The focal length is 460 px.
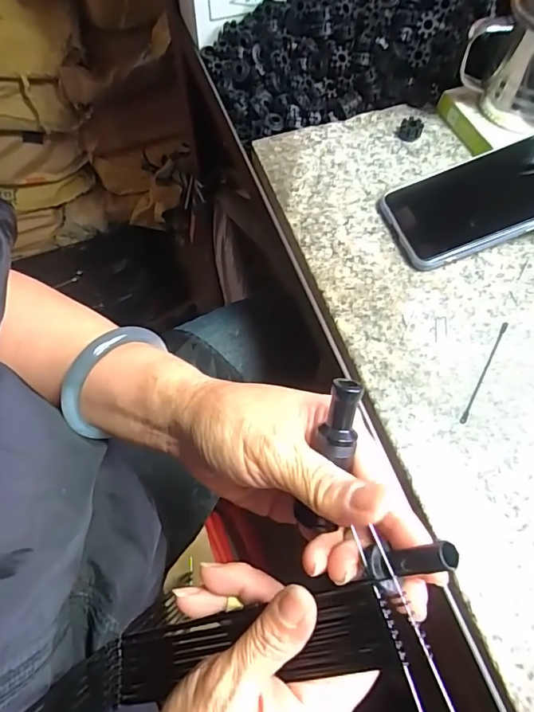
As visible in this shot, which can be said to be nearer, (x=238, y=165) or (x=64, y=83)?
(x=238, y=165)

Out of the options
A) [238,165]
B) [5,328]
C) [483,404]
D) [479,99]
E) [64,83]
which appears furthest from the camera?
[64,83]

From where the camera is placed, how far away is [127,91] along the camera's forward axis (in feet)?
3.354

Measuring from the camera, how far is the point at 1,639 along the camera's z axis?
0.176 m

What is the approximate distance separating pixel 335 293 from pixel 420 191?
11.5 cm

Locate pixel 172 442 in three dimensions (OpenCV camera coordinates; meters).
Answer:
(-0.048, 0.044, 0.236)

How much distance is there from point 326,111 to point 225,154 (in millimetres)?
313

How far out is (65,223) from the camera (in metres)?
1.247

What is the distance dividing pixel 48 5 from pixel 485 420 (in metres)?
1.016

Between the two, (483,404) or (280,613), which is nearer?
(280,613)

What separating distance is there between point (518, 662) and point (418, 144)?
14.83 inches

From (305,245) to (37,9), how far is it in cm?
83.8

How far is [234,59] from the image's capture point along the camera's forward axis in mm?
443

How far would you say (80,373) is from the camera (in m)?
0.247

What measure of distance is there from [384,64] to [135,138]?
34.24 inches

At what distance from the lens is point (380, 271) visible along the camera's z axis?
34.4cm

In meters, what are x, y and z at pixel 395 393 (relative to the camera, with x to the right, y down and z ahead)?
(0.084, 0.025, 0.303)

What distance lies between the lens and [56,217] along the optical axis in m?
1.249

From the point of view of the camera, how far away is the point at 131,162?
1.175 metres

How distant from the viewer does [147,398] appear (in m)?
0.234

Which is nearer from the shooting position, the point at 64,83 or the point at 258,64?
the point at 258,64

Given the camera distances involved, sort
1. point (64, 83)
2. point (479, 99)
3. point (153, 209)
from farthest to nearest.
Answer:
point (153, 209)
point (64, 83)
point (479, 99)

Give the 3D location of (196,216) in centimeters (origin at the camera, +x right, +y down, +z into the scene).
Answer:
(-12.8, -25.5, 84.2)
